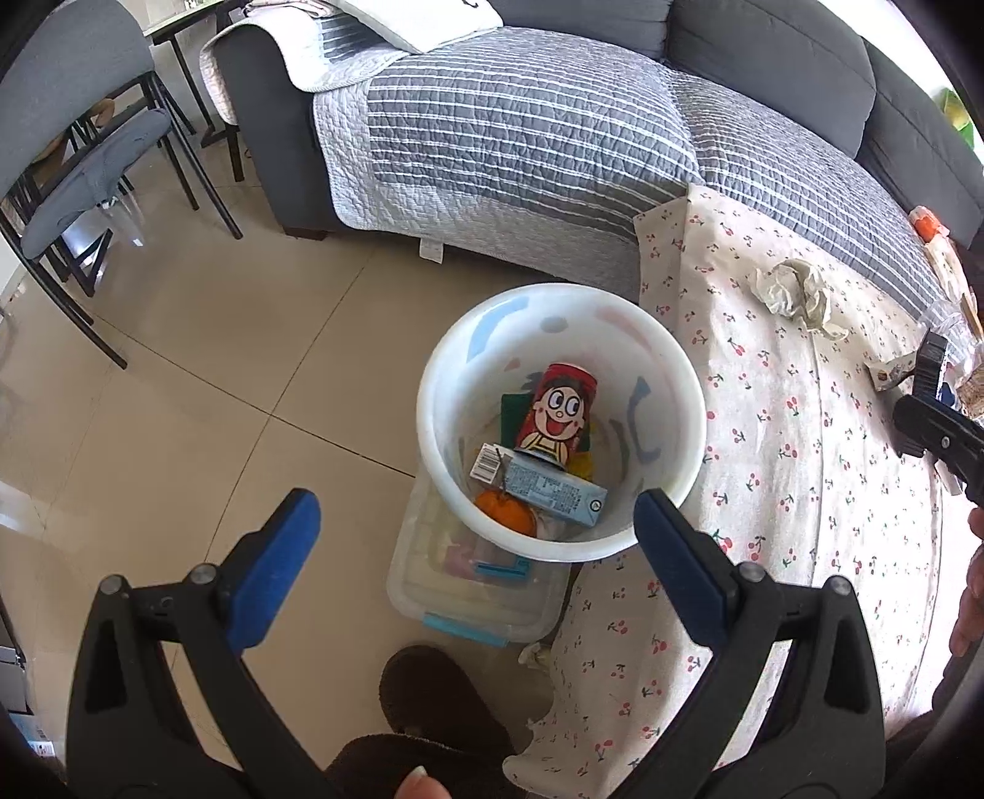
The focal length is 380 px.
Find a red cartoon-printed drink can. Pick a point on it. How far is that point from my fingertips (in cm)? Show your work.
Where the fingertips would meet: pixel (475, 485), depth ~ 13.1 cm
Red cartoon-printed drink can: pixel (551, 431), depth ~ 30.7 cm
Ahead = object depth - fingertip depth = 30.7 - 13.1 = 17.6 cm
Right of the fingertips ~ 6.2 cm
Down from the fingertips ~ 0.1 cm
Total distance = sqrt(ahead**2 + right**2 + down**2) = sqrt(17.6**2 + 6.2**2 + 0.1**2) = 18.7 cm
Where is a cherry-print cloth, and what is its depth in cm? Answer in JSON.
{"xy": [784, 428], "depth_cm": 20.9}
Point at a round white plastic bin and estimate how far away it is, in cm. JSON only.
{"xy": [647, 412], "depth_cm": 28.7}
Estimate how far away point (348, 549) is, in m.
0.470
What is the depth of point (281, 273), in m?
0.711
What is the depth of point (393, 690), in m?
0.320
